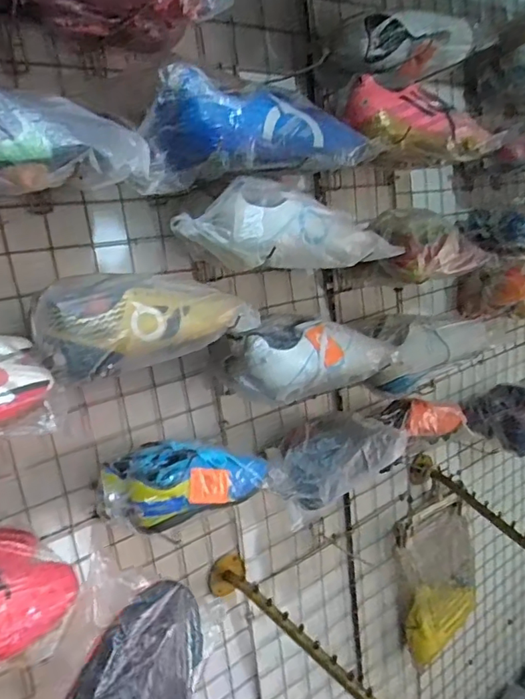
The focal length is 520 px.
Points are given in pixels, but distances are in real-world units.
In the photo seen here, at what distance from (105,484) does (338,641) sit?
0.69 metres

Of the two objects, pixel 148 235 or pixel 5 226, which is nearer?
pixel 5 226

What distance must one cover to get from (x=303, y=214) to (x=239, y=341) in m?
0.18

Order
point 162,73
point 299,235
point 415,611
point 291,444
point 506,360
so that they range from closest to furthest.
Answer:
point 162,73, point 299,235, point 291,444, point 415,611, point 506,360

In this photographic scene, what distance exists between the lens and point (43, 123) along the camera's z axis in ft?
1.47

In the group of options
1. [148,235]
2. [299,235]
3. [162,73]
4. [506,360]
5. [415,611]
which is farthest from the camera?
[506,360]

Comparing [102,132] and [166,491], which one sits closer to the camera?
[102,132]

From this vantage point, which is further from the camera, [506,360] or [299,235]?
[506,360]

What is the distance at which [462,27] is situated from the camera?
2.509ft

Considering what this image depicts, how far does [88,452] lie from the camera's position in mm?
685

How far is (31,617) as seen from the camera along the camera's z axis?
48.8cm

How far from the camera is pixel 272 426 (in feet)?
2.84

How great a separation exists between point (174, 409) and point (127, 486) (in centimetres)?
18.1

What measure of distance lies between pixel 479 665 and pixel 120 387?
4.404 ft

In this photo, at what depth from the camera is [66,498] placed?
0.67 m

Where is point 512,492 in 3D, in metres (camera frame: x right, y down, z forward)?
(0.706, 0.403, 1.457)

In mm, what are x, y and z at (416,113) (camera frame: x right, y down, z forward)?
(221, -338, 738)

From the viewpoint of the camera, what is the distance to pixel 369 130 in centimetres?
73.1

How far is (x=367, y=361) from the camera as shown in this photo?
751 millimetres

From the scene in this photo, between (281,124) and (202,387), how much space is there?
384 mm

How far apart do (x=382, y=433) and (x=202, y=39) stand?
24.77 inches

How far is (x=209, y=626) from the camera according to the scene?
0.45 metres

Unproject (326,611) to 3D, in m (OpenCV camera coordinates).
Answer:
(0.127, 0.517, 1.016)
